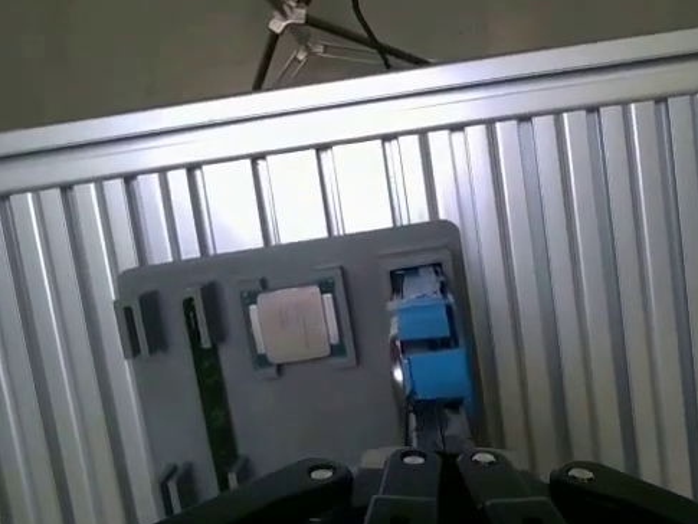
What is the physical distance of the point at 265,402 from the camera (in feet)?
1.137

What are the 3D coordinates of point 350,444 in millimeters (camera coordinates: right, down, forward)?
(1, 109, 346)

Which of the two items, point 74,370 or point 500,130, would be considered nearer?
point 500,130

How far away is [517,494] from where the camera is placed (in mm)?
105

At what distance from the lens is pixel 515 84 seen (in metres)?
0.330

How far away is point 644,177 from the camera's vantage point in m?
0.326

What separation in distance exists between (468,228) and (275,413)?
0.160 metres

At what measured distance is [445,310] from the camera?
8.07 inches

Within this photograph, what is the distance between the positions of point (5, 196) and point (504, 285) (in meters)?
0.308

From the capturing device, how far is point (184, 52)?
116.2 cm

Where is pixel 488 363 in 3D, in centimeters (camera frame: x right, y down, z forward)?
(8.5, 6.1, 34.1)

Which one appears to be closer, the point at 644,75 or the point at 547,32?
the point at 644,75

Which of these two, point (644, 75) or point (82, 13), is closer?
point (644, 75)

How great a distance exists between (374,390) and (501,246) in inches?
4.49

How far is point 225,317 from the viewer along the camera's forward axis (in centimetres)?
34.1

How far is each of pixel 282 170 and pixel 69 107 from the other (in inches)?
41.15

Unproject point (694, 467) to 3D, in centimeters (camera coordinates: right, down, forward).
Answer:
(21.2, 12.6, 33.5)

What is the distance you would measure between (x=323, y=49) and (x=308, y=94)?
0.723 metres

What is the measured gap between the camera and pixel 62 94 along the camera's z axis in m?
1.199

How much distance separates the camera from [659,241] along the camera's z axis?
12.89 inches

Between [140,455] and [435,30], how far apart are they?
97.0 centimetres

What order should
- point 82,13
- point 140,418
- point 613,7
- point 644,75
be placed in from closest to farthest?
1. point 644,75
2. point 140,418
3. point 613,7
4. point 82,13

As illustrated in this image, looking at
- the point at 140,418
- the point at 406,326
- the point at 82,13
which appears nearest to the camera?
the point at 406,326
